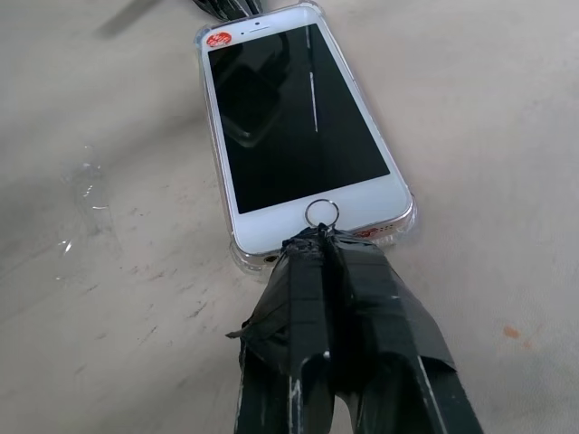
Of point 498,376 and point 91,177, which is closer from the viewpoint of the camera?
point 498,376

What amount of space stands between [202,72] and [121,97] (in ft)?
0.119

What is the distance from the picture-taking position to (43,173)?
0.451 feet

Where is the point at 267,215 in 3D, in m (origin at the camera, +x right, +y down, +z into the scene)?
(-0.005, 0.000, 0.113)

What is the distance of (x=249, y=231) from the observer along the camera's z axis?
111 millimetres

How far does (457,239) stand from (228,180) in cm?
7.5

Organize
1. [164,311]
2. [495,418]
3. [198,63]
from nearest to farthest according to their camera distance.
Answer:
1. [495,418]
2. [164,311]
3. [198,63]

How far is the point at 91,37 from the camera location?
173 mm

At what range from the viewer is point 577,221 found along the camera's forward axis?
10.5 cm

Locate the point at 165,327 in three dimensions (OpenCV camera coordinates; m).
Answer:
(-0.036, 0.033, 0.106)

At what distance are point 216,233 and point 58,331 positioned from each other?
57mm

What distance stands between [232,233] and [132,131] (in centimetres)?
6.7

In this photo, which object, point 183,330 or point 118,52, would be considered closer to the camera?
point 183,330

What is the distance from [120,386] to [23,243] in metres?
0.065

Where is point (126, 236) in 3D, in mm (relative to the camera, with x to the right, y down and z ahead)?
(-55, 7, 122)

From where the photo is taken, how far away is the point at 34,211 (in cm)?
13.0

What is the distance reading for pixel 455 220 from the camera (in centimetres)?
11.0

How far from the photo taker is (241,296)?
0.109 meters

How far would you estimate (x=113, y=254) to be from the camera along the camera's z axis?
0.120 meters

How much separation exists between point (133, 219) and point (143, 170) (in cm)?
2.0

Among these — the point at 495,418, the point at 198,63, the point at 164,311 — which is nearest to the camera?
the point at 495,418

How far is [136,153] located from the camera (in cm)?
13.7

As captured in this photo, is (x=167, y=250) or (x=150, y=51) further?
(x=150, y=51)
